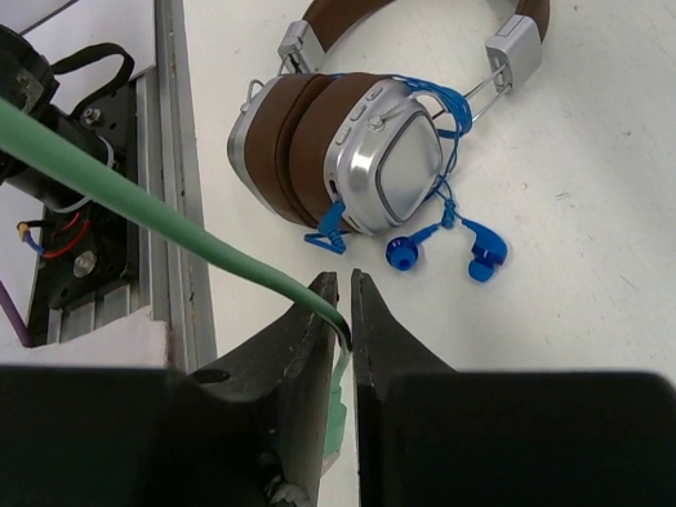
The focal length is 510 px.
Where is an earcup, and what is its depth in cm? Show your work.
Pixel: (279, 115)
Edge pixels: (278, 212), (292, 75)
Size in pixels = sqrt((292 - 278)^2 + (212 - 75)^2) = 138 px
Actual size ≈ 7.1 cm
Distance = focal length * actual size / size in pixels = 510 * 7.1 / 138 = 26.2 cm
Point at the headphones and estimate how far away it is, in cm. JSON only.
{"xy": [339, 151], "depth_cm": 22.2}
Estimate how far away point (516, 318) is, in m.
0.23
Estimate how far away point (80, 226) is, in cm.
36.5
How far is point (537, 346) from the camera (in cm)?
22.2
